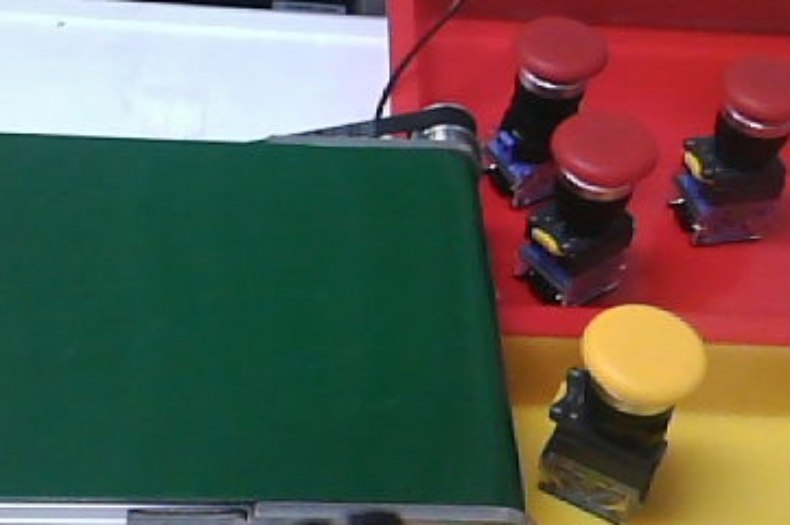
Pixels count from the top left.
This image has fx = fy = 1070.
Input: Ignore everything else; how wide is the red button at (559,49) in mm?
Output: 36 mm
